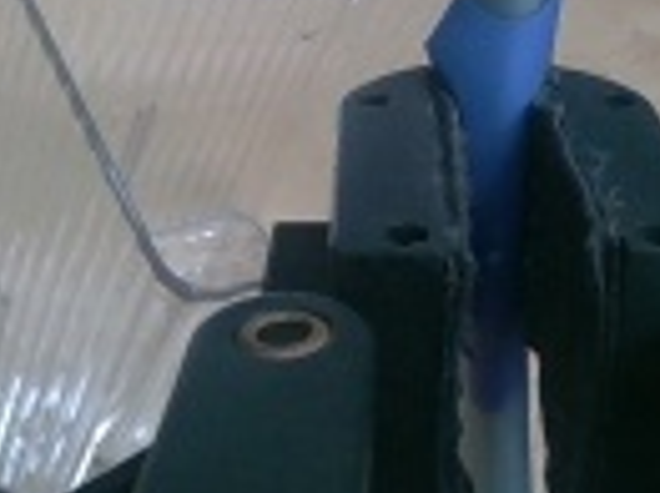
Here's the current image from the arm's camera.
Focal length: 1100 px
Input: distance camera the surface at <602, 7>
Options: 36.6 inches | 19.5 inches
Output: 19.5 inches
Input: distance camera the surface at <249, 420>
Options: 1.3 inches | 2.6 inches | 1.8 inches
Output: 2.6 inches
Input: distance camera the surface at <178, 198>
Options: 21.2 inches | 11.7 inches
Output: 11.7 inches
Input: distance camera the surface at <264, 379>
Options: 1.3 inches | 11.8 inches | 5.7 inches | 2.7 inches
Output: 2.7 inches
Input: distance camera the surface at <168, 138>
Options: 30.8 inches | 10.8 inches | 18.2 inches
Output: 10.8 inches
